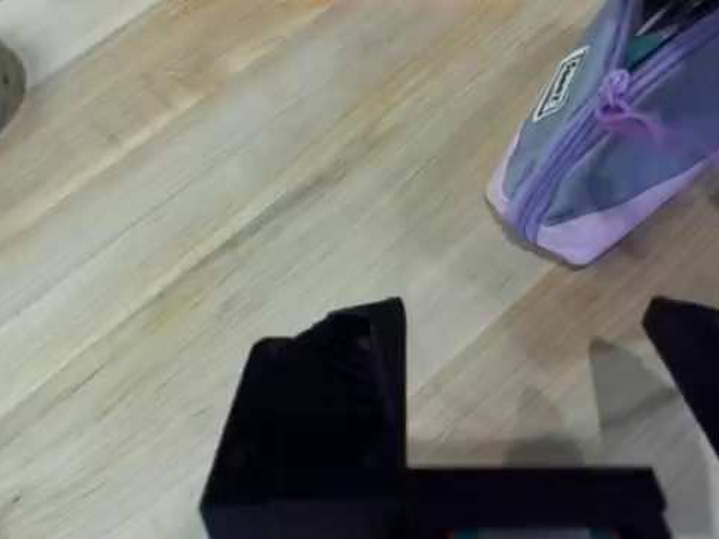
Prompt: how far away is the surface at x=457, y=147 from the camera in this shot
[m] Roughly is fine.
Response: Around 0.32 m.

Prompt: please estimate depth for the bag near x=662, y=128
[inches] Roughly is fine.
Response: That's 9 in.

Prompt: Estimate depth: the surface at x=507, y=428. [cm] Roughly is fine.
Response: The camera is 26 cm from the surface at x=507, y=428.

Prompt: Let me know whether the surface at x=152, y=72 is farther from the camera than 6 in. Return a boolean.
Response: True

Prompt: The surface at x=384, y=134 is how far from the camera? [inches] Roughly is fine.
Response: Depth: 13 in.

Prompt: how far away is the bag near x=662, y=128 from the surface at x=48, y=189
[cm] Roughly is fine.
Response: ~34 cm

